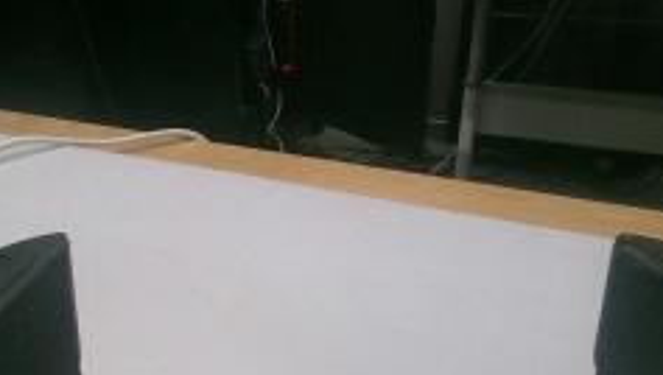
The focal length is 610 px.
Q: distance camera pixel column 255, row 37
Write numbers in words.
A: Two hundred three centimetres
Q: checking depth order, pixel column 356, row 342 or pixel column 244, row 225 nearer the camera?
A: Pixel column 356, row 342
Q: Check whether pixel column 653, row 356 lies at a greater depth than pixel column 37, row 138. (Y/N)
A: N
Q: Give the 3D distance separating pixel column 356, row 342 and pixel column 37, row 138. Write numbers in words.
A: Forty centimetres
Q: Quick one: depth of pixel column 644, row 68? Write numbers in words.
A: Two hundred three centimetres
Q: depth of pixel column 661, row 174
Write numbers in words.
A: Two hundred fifteen centimetres
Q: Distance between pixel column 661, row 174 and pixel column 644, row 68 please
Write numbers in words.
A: Thirty-seven centimetres
